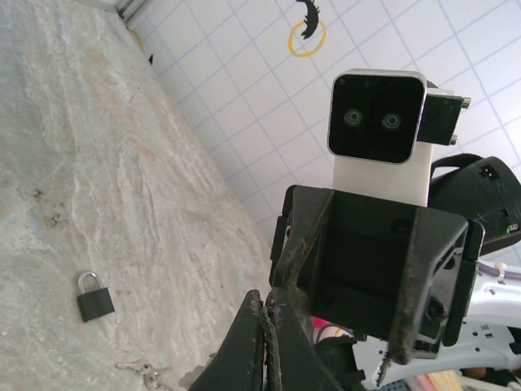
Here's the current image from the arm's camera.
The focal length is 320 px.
How far does the hand need to go straight ahead to be even with the padlock at (94, 296) (mm)? Reply in plain English.

177 mm along the approach axis.

The padlock at (94, 296) sideways from the fingers: how far (mm)? Reply in plain English.

Probably 175 mm left.

